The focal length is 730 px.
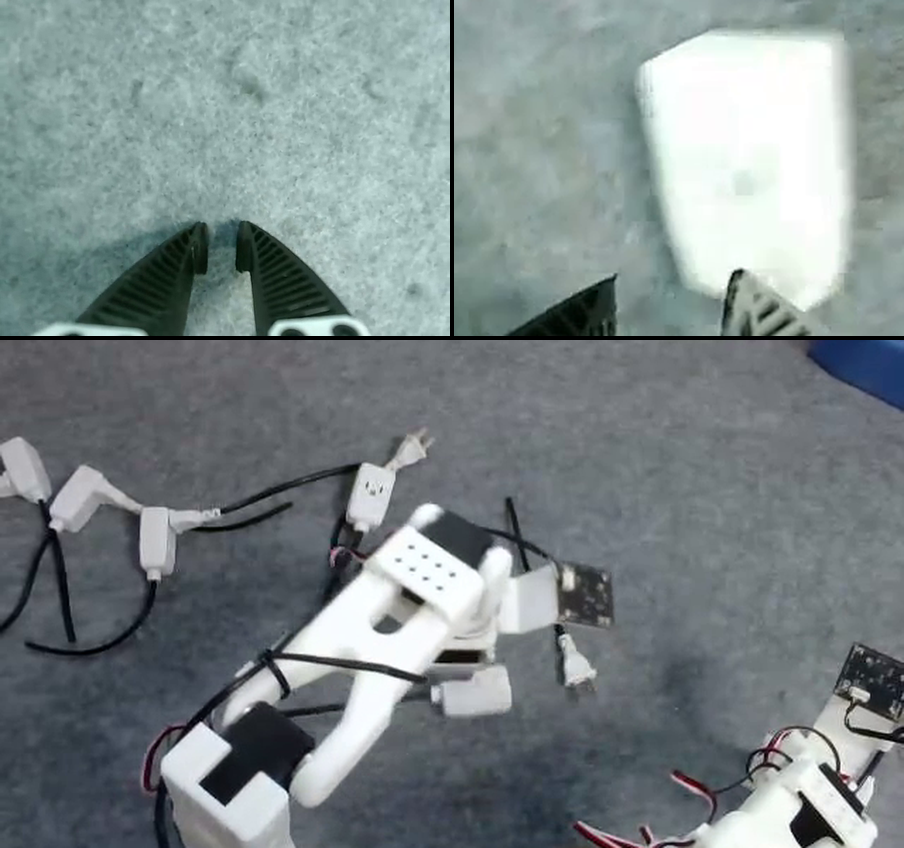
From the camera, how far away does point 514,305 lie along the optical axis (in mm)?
163

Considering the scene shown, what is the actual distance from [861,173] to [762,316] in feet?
0.162

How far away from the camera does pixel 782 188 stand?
0.483 ft

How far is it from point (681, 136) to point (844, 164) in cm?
3.4

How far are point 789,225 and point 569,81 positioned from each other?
0.174 ft

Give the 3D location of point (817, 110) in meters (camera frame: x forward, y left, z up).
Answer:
(0.143, -0.027, 0.011)

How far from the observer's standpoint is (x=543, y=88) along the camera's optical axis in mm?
144

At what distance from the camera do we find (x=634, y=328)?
0.165 m

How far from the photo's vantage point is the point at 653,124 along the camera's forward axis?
145 mm

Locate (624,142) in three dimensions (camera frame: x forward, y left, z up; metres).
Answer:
(0.148, 0.011, 0.005)

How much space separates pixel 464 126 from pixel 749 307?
70 millimetres

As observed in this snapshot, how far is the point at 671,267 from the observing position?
0.523 feet

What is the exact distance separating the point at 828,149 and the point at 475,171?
72mm

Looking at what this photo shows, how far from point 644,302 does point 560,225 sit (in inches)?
1.03

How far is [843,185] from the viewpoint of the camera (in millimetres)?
152

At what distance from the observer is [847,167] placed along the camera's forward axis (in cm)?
15.1

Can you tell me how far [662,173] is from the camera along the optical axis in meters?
0.149

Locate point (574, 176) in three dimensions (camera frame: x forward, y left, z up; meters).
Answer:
(0.151, 0.022, -0.002)
